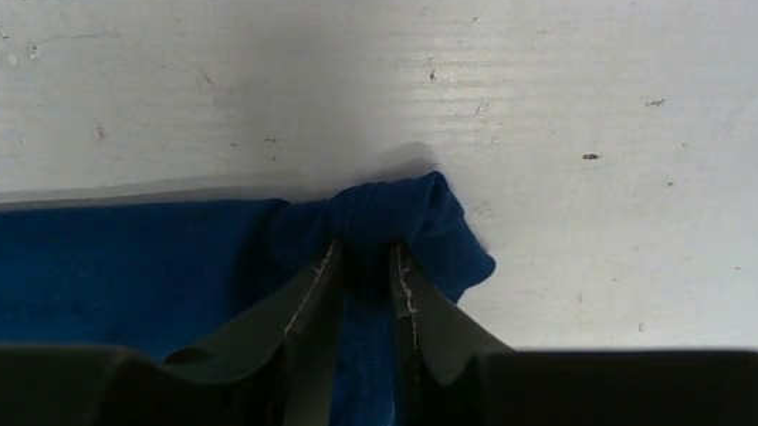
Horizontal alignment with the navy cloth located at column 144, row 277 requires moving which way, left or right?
left
